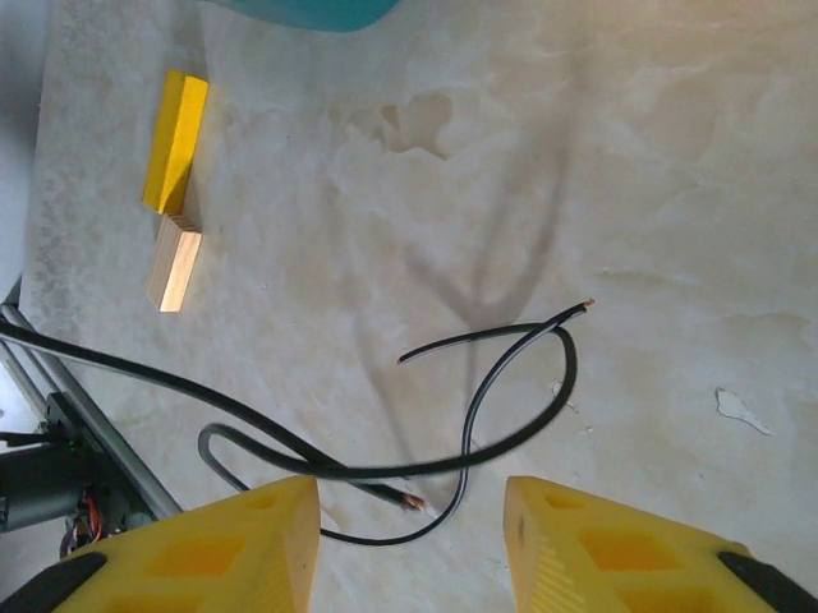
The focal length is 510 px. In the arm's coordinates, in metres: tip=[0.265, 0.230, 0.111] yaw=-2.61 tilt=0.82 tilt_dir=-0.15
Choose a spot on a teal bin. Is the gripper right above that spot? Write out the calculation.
Teal bin: pixel (339, 22)
Going straight down, the gripper lands at: (598, 421)
Error right in the image: about -0.102 m
Error up in the image: about 0.166 m
Image right, in the arm's axes = (cos(yaw), sin(yaw)) = (cos(-2.61), sin(-2.61)) = (-0.862, -0.507)
Image up, in the arm's axes = (-sin(yaw), cos(yaw)) = (0.507, -0.862)
Move = error right * image right + error up * image up = -0.102 * (-0.862, -0.507) + 0.166 * (0.507, -0.862) = (0.172, -0.091) m
Target = tip + move = (0.265, 0.230) + (0.172, -0.091) = (0.437, 0.139) m
Length of the move = sqrt(0.172^2 + (-0.091)^2) = 0.195 m
Lined up (within 0.02 m)? 0.195 >= 0.02, so no
